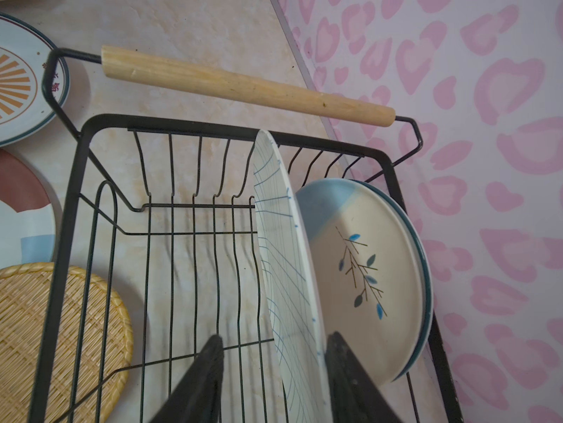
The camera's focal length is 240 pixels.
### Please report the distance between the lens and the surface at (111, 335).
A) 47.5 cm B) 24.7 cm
B) 24.7 cm

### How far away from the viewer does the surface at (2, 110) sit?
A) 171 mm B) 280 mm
B) 280 mm

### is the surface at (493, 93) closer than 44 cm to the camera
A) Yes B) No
A) Yes

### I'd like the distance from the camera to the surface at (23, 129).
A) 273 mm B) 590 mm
A) 273 mm

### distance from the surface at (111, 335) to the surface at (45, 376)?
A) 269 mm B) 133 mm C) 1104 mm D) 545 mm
B) 133 mm

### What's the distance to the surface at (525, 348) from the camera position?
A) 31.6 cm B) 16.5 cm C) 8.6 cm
A) 31.6 cm

